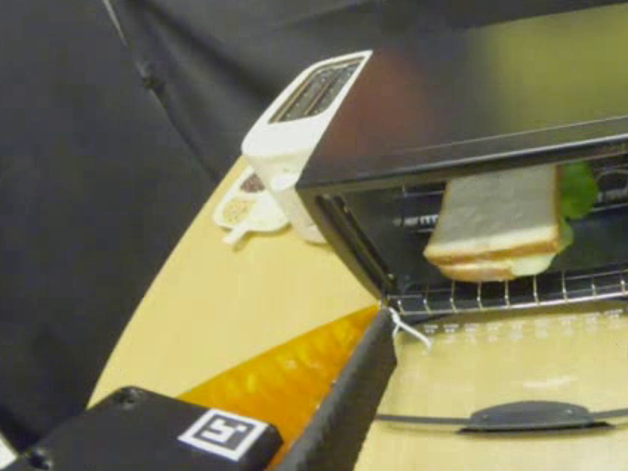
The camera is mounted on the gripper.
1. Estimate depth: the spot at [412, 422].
About 339mm.
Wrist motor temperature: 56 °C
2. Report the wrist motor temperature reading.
56 °C
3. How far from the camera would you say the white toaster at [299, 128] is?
About 444mm.
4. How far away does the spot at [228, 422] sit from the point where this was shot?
About 94mm.
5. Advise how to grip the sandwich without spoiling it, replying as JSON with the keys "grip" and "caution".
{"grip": "hold it gently from both sides and keep it level", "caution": "squeezing too hard could crush the bread or push the filling out"}
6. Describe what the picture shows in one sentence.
A sandwich with a leafy green filling sits on the wire rack of an open black toaster oven, with a white toaster beside it on a light wooden table.
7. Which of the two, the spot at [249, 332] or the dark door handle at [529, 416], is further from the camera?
The spot at [249, 332].
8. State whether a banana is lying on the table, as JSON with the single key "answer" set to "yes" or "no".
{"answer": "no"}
